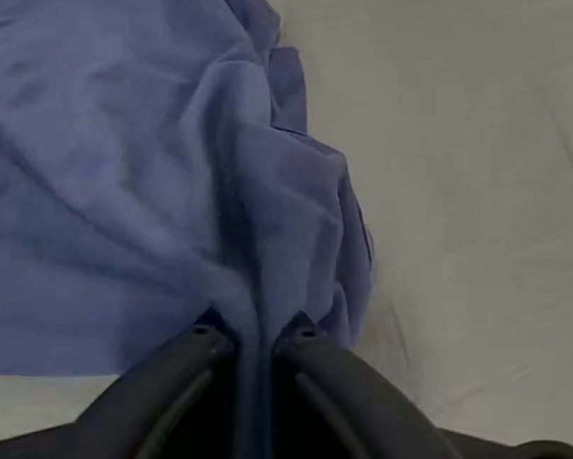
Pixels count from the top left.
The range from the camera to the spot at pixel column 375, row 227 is 7.0 inches.
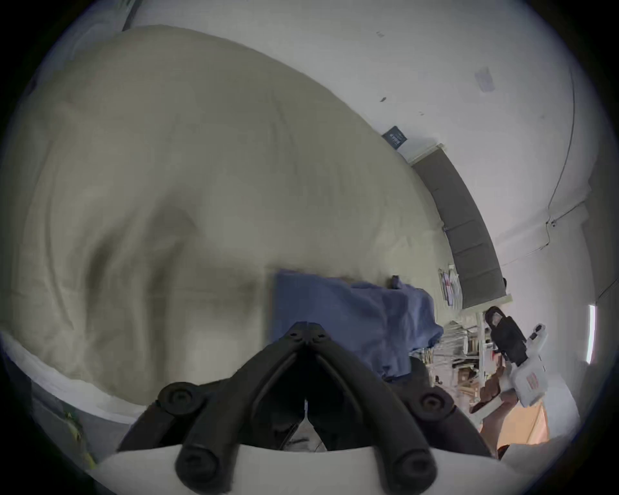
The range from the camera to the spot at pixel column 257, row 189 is 8.3 inches.
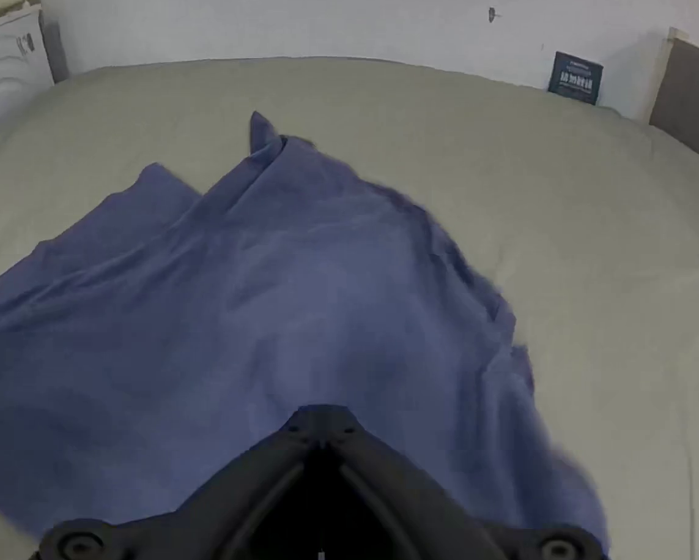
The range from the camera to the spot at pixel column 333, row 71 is 29.0 inches.
